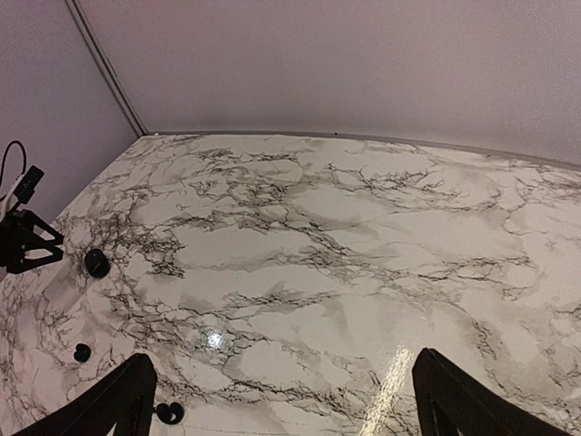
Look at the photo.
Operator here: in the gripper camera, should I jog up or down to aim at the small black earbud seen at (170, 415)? down
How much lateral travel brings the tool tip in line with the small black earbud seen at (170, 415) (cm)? left: 10.9 cm
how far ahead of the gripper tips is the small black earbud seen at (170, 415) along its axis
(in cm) 7.7 cm
